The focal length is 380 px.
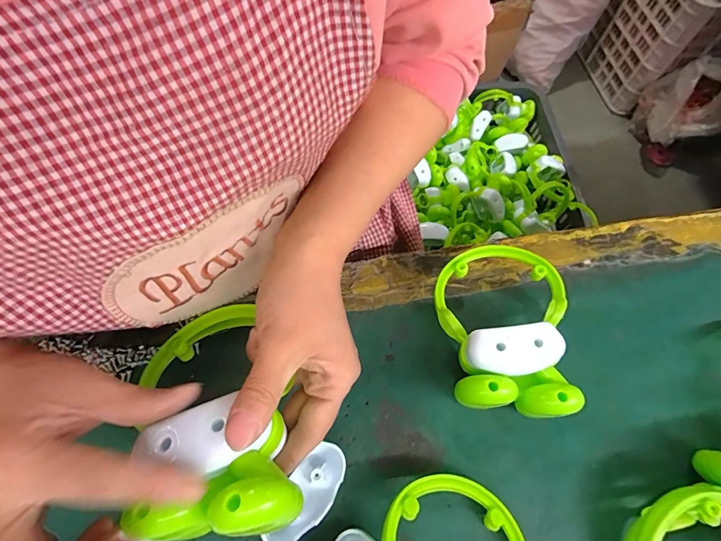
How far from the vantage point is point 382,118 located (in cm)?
24.5

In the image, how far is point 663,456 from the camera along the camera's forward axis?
0.290 metres

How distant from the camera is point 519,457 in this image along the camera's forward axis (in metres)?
0.282

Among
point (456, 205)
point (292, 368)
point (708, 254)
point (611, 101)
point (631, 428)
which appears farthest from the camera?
point (611, 101)

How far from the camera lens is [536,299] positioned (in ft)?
1.098

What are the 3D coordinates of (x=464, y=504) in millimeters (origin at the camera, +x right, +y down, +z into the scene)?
(73, 165, 270)

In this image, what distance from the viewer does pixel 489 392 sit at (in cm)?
25.7

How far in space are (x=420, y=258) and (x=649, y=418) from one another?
21.9 centimetres

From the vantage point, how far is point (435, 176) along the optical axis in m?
0.701

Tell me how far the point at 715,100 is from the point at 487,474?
4.741ft

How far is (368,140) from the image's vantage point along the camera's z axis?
24.2 cm

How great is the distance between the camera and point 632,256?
35.5cm

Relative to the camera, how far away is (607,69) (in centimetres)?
133.5

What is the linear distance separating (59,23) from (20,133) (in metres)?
0.043

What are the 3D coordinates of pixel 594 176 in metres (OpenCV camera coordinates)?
(0.890, -0.358, 1.457)

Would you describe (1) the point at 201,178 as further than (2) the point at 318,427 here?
No

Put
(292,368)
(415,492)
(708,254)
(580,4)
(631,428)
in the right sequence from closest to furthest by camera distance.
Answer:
(292,368) → (415,492) → (631,428) → (708,254) → (580,4)

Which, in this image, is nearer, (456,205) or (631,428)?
(631,428)

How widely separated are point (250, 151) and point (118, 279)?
9.6cm

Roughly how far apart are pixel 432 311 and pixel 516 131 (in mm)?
621

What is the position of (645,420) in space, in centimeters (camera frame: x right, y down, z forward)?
(22.3, 11.7, 29.9)

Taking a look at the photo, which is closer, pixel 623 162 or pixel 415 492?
pixel 415 492

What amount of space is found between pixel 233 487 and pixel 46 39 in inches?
7.36
